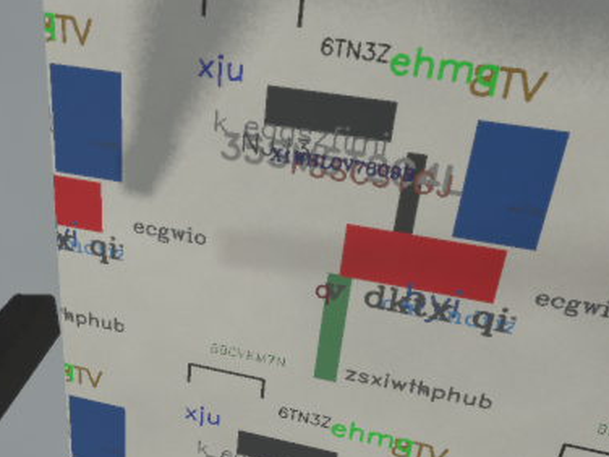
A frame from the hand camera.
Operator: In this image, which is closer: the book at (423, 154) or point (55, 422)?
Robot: book at (423, 154)
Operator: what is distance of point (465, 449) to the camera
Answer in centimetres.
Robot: 12.2
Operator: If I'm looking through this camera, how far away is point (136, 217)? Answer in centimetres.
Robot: 11.0
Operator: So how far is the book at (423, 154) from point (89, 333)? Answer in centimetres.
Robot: 9.3
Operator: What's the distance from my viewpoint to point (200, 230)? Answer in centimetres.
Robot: 10.9
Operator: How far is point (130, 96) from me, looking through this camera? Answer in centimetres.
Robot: 9.8
